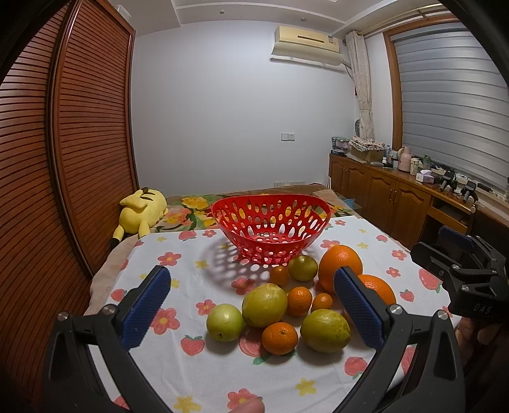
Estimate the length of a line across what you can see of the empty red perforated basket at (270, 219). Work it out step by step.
Real size: about 18.0 cm
Opposite edges: (222, 232), (325, 228)
Size in pixels = sqrt((325 - 222)^2 + (232 - 228)^2) = 103 px
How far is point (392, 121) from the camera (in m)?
1.530
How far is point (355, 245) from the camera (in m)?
0.429
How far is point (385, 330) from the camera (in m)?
0.054
